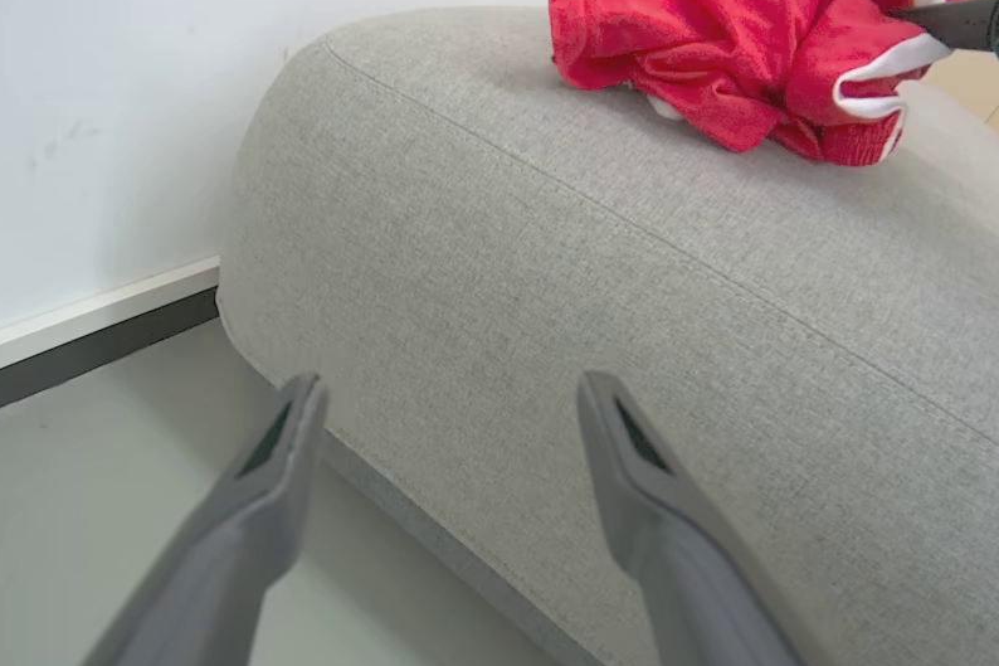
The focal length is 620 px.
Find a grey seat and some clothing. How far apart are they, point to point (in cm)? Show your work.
Grey seat: pixel (500, 237), depth ≈ 30.3 cm
Clothing: pixel (729, 16), depth ≈ 28.8 cm
Difference in the image plane ≈ 14.9 cm
Depth difference = 30.3 - 28.8 = 1.5 cm
Straight-line distance = √(difference in the image plane² + depth difference²) = √(14.9² + 1.5²) = 15.0 cm
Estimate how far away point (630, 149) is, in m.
0.308
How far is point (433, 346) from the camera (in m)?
0.333
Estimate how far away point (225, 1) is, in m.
0.445
